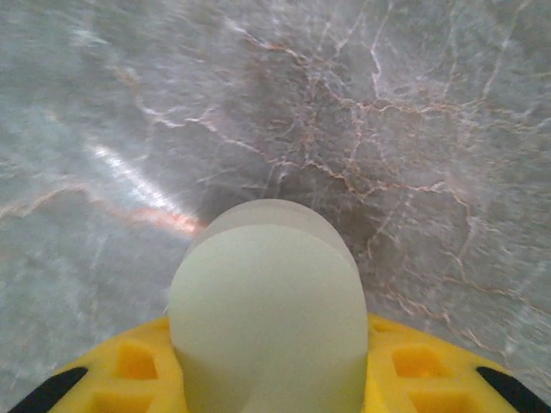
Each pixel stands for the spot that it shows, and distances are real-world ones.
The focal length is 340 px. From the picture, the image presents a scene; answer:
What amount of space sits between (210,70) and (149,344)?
0.068 metres

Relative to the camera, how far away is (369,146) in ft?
0.303

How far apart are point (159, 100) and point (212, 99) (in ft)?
0.047

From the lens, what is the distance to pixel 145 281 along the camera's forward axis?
0.357 feet

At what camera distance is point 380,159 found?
9.3cm

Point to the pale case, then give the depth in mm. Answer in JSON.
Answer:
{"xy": [271, 302], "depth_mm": 64}

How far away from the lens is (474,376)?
0.060 meters

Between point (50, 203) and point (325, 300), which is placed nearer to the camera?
point (325, 300)

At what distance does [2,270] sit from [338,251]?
0.372ft

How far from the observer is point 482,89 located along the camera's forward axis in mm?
86

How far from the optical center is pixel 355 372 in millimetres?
67

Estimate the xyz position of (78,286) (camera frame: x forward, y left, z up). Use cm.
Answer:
(11.1, 6.6, -2.8)

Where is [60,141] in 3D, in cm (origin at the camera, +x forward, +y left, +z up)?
(9.6, 6.3, 1.8)

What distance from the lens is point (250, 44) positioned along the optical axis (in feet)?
0.280

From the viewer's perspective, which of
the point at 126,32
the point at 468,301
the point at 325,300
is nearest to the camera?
the point at 325,300

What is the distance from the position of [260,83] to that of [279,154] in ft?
0.063

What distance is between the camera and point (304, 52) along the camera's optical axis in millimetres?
86

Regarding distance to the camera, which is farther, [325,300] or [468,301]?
[468,301]
